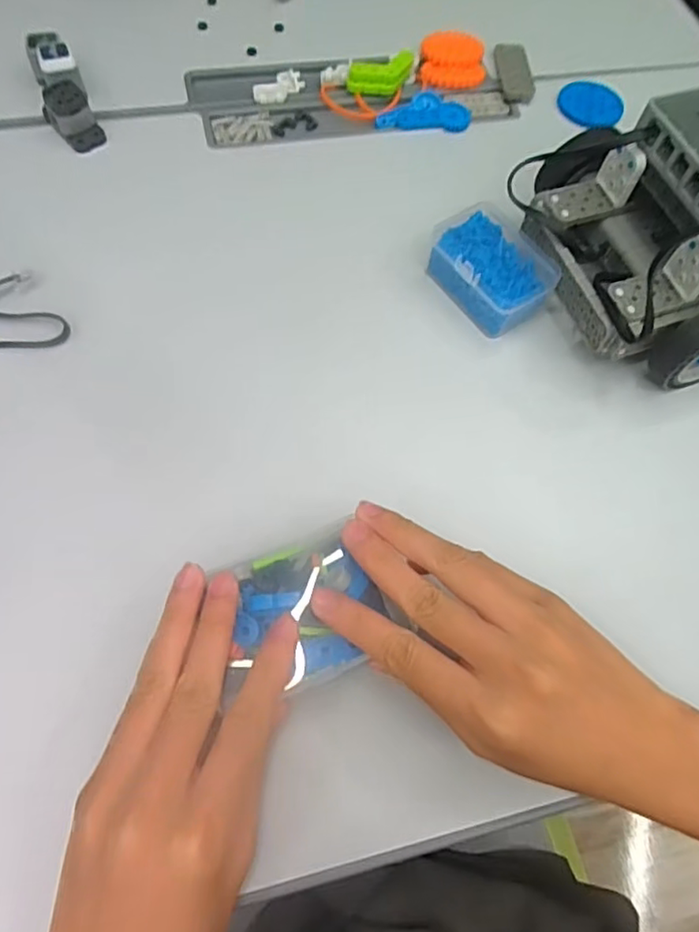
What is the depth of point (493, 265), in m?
0.372
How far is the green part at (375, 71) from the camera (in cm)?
47.0
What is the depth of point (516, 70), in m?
0.487
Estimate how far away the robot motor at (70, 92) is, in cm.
42.7
